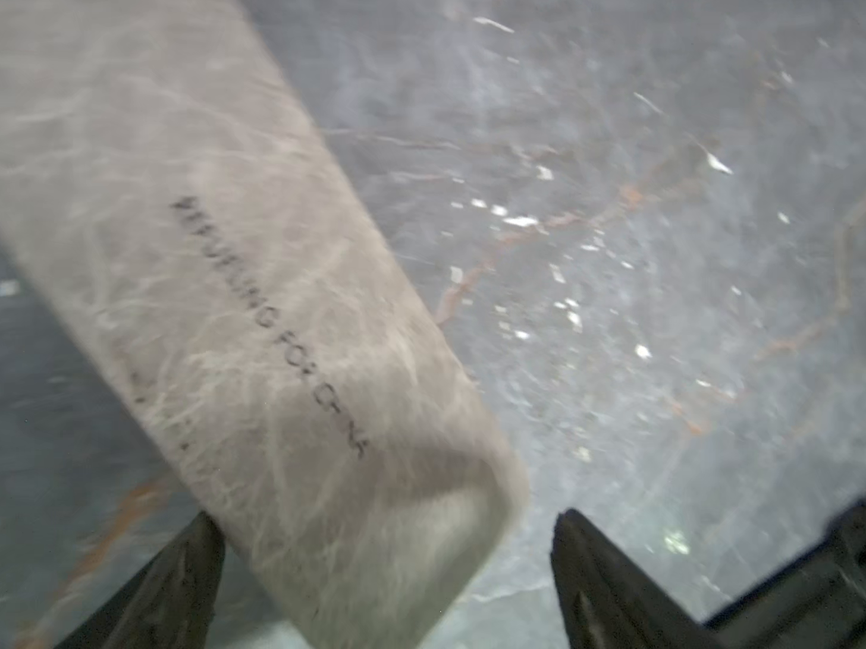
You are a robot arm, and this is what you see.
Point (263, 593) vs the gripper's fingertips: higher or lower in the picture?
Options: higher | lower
lower
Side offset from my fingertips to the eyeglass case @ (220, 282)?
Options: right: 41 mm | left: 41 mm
left: 41 mm
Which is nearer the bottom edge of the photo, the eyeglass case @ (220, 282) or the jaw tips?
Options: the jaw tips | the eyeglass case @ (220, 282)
the jaw tips
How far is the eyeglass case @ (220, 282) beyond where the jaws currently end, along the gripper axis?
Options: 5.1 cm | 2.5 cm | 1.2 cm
2.5 cm
